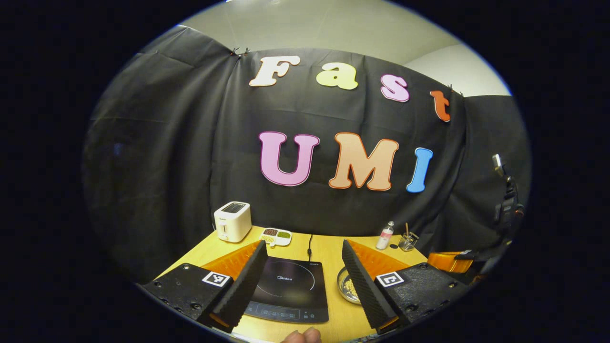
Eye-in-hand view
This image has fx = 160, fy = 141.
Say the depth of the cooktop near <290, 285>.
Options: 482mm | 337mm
337mm
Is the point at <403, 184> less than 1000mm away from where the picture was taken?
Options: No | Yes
Yes
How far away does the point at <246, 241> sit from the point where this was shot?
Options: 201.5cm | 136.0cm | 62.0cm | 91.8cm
62.0cm
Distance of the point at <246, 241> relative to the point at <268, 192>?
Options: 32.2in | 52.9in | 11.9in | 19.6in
11.9in
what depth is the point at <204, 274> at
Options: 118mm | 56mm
56mm
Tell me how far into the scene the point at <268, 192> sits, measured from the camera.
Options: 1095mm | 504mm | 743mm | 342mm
743mm
